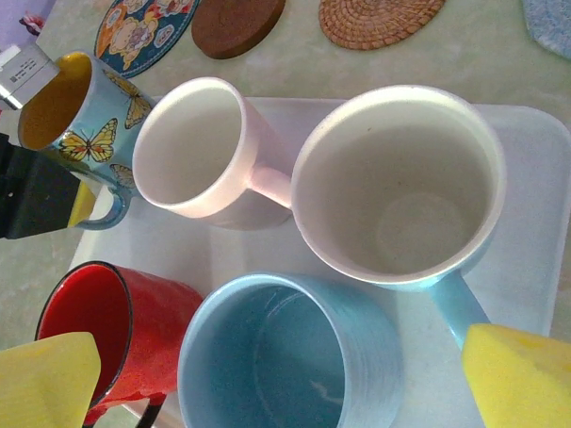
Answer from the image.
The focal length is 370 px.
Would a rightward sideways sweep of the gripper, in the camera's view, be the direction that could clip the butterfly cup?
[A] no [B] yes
[A]
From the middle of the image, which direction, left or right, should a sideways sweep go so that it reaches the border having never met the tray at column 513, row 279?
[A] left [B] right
[A]
